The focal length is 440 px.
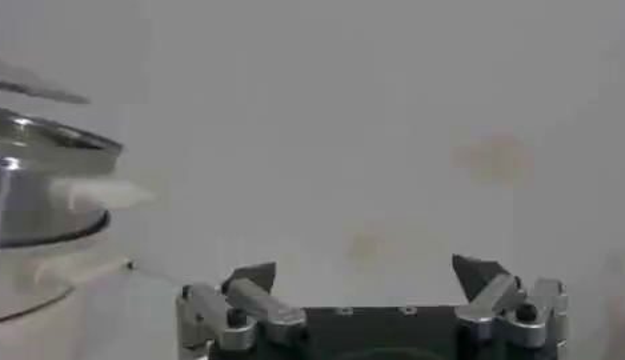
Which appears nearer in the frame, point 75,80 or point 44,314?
point 44,314

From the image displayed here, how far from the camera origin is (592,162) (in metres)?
0.607

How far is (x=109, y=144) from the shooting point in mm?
474

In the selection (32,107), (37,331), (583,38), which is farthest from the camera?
(32,107)

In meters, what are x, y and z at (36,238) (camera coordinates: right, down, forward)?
(-0.203, 0.042, 0.336)

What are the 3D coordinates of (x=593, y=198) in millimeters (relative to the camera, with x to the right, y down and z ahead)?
(416, 27, 609)

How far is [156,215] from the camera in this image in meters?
0.728

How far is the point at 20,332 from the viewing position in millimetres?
352

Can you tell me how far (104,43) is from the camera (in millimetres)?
735

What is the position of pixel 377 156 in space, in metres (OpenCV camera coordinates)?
(0.101, -0.036, 0.661)

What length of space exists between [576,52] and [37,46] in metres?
0.870

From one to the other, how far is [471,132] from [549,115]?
0.118 metres

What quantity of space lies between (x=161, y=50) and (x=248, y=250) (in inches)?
13.85

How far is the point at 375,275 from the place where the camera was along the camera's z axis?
669 mm

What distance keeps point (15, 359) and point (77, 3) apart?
60.4 centimetres

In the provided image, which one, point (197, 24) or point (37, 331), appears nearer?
point (37, 331)

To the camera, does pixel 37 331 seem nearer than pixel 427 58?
Yes

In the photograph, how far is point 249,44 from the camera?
2.263 ft

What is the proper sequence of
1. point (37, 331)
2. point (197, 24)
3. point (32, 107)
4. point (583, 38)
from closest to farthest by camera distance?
point (37, 331) < point (583, 38) < point (197, 24) < point (32, 107)

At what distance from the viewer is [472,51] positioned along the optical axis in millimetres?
632

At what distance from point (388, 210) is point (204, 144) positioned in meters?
0.309

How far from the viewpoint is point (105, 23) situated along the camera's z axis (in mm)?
733

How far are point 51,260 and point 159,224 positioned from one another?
385 millimetres
